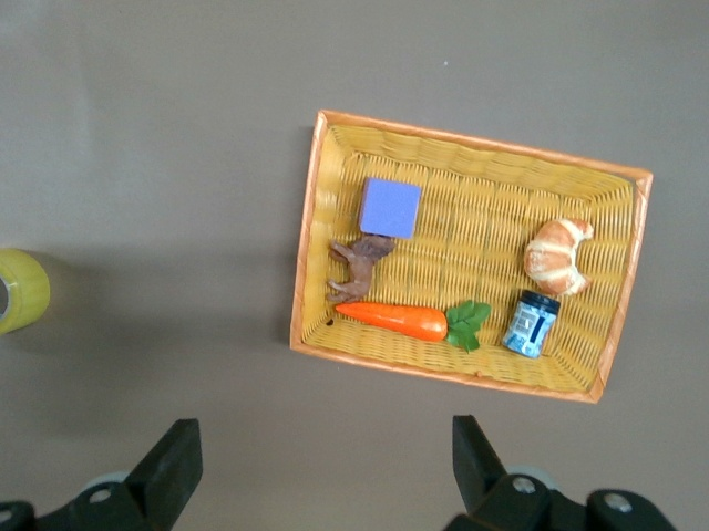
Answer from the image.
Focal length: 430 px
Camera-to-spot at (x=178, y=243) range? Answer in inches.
22.0 inches.
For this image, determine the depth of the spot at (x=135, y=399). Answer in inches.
23.1 inches.
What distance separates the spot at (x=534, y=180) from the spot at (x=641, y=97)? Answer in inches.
6.9 inches.
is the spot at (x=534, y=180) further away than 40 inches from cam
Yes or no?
No.
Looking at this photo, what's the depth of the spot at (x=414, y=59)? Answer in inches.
20.8 inches.
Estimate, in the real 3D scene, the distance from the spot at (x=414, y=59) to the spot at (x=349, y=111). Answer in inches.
4.0 inches.
